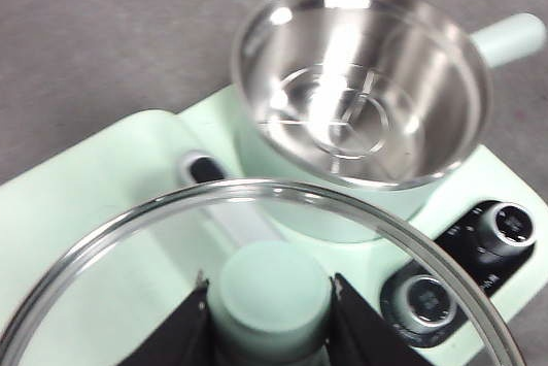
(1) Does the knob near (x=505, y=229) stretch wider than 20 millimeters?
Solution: yes
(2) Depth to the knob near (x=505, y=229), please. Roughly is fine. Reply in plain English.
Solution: I'd say 317 millimeters.
